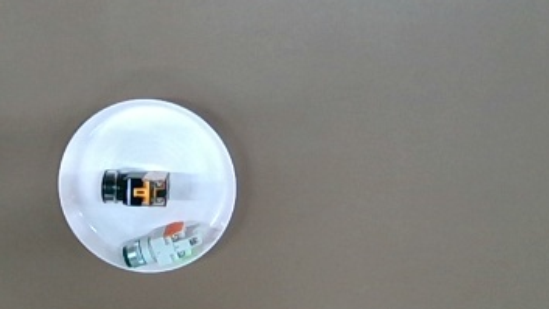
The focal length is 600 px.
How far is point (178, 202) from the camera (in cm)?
63.9
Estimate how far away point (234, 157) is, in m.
0.634
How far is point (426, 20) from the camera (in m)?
0.608
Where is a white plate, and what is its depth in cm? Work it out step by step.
Position in the image: (145, 132)
Opposite edges: (84, 123), (209, 249)
Span in the image = √((209 - 84)² + (249 - 123)²) = 177 px
Real span ≈ 18.4 cm
Depth = focal length · real span / span in the image = 600 · 18.4 / 177 = 62.4 cm
